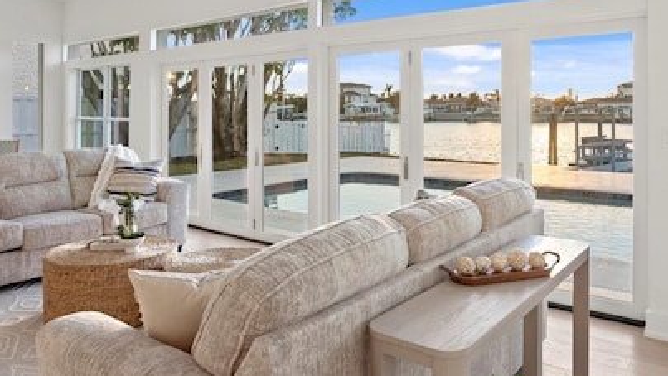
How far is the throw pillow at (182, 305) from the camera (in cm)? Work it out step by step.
Endpoints: (128, 275), (225, 275)
Real span ≈ 28.6 cm
Apparent span = 225 - 128 = 97 px
Focal length ≈ 550 px
Depth = focal length · real span / apparent span = 550 · 28.6 / 97 = 162.2 cm
